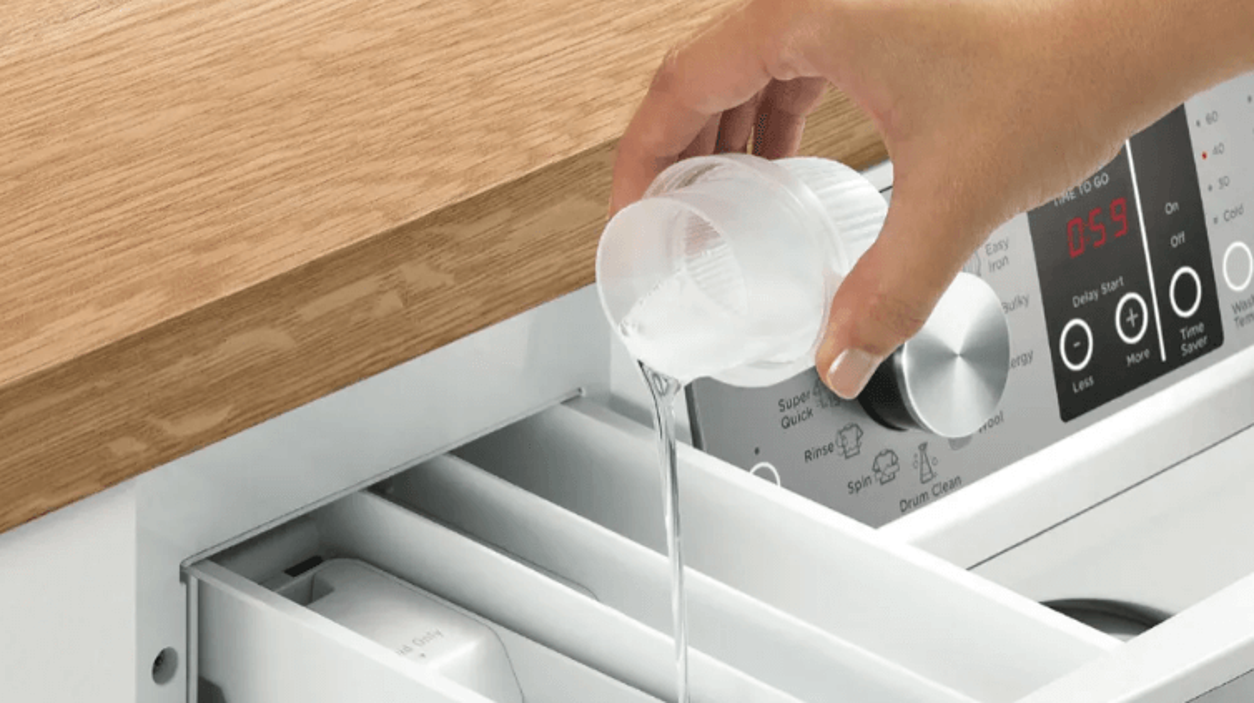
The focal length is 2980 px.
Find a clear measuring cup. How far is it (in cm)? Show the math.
Pixel: (734, 265)
Edge pixels: (614, 324), (877, 191)
Apparent span = sqrt((877 - 614)**2 + (324 - 191)**2) = 295 px
Physical span ~ 7.5 cm
Distance = focal length * physical span / apparent span = 2980 * 7.5 / 295 = 75.8 cm
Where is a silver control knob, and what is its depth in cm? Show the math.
Pixel: (947, 366)
Edge pixels: (898, 427), (998, 299)
Apparent span = sqrt((998 - 898)**2 + (427 - 299)**2) = 162 px
Physical span ~ 5.0 cm
Distance = focal length * physical span / apparent span = 2980 * 5.0 / 162 = 92.0 cm
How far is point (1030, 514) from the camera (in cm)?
96.5
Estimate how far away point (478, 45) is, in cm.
88.2
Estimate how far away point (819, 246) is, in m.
0.743
